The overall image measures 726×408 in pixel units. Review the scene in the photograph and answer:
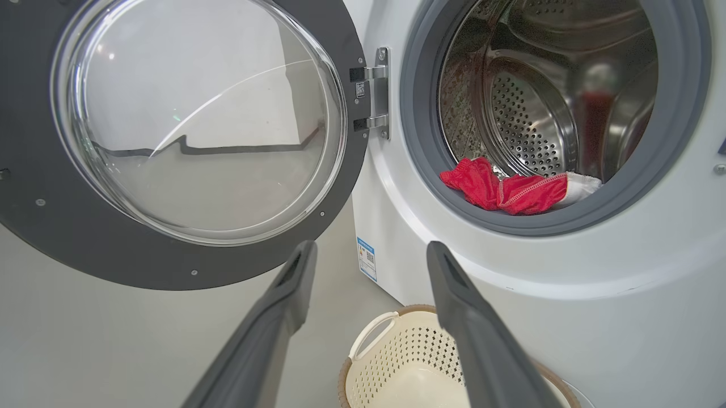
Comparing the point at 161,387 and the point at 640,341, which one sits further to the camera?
the point at 161,387

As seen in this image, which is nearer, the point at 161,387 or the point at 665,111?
the point at 665,111

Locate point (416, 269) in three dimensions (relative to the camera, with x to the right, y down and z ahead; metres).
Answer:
(0.108, 0.086, 0.548)

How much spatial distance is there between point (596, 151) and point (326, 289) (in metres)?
0.69

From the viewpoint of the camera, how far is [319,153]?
438 mm

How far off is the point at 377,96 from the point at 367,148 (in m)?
0.10

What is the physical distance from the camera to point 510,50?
609 millimetres

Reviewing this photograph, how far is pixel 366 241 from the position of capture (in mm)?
664

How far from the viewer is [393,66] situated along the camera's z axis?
43.0cm

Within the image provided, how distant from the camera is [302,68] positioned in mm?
381

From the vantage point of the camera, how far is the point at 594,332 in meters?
0.32

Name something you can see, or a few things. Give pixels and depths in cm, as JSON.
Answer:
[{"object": "hinge", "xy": [374, 90], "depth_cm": 45.6}, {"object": "drum", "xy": [533, 113], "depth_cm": 62.5}]

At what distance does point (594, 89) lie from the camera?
51.2cm

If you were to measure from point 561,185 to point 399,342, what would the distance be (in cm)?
36.4

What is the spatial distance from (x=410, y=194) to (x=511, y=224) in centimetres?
18.4

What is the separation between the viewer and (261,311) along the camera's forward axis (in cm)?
7.5

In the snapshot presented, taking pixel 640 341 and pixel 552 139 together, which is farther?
pixel 552 139

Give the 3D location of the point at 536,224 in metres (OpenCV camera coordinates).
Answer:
(0.220, -0.002, 0.344)
